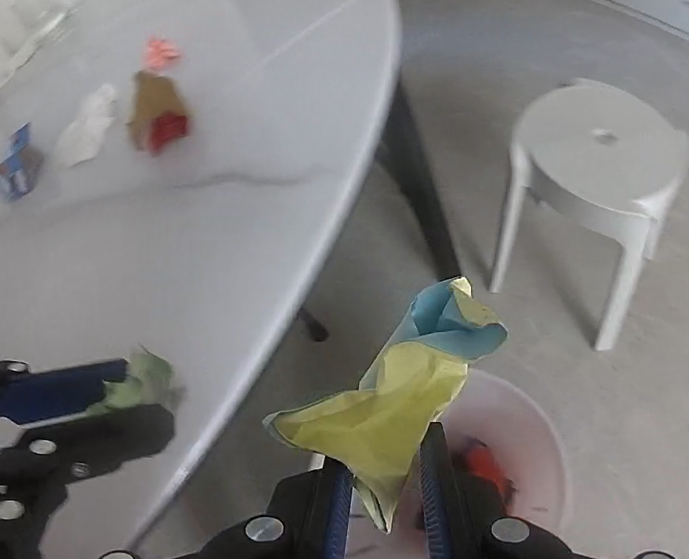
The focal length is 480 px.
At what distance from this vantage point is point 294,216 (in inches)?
12.46

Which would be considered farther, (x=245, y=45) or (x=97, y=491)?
(x=245, y=45)

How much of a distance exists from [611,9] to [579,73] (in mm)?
509

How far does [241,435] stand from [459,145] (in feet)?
3.105

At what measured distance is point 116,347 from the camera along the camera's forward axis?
309 millimetres

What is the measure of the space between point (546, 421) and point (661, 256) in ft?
2.690

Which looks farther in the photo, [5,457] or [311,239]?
[311,239]

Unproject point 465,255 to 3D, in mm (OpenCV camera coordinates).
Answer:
(284, -58, 1112)

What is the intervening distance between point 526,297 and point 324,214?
0.824m

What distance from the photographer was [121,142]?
435mm

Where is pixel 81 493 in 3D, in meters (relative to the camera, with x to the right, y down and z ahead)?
(-0.177, 0.136, 0.263)

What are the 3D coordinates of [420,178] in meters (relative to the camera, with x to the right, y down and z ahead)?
(0.121, -0.164, 0.765)

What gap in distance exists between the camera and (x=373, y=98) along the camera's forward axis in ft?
1.165

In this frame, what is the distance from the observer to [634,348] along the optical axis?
2.912ft

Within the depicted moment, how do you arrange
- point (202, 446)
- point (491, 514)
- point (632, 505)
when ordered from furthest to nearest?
point (632, 505), point (202, 446), point (491, 514)

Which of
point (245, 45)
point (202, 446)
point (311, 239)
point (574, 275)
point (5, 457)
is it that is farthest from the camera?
point (574, 275)

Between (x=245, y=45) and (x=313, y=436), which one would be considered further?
(x=245, y=45)

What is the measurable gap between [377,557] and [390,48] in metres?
0.519

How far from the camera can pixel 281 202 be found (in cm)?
32.6

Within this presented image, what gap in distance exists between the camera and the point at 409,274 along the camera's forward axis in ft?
3.700

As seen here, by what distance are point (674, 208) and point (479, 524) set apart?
4.130ft

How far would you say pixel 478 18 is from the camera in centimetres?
159.1

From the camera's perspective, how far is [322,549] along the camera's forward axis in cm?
7.3
